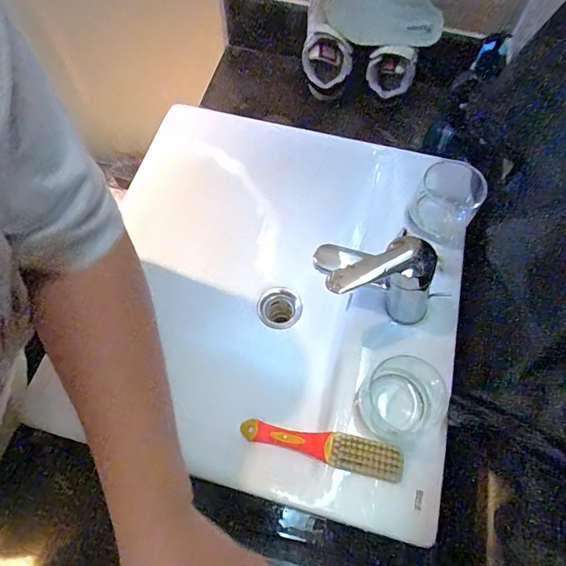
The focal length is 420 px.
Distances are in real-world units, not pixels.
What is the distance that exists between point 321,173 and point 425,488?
393mm

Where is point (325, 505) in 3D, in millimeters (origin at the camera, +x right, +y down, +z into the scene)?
(40, 209, 393)

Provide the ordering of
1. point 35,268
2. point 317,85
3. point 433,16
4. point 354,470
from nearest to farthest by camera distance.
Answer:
point 35,268, point 354,470, point 433,16, point 317,85

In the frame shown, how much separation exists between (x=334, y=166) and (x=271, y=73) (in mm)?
345

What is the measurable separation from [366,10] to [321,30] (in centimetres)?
12.7

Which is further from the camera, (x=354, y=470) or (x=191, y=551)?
(x=354, y=470)

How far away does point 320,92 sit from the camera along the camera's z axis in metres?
0.74

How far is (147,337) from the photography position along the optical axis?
31.6 centimetres

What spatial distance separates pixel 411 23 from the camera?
680 mm

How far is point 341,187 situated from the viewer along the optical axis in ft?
1.87

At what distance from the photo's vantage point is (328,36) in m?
0.66

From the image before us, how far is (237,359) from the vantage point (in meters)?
0.53

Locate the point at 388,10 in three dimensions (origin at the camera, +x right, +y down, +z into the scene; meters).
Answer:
(0.170, -0.440, 0.677)

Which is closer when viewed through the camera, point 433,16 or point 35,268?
point 35,268

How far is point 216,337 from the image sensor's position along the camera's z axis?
1.761 feet

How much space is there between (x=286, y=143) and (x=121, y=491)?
459mm

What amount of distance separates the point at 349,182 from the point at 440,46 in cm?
29.0

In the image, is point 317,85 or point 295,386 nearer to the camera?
point 295,386

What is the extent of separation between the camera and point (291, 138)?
0.58 metres

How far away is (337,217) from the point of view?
57.5 cm

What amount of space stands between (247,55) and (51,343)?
2.269 ft

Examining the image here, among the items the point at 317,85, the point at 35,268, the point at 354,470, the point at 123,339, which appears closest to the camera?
the point at 35,268

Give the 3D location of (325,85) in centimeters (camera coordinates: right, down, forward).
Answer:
(7.3, -33.9, 72.0)
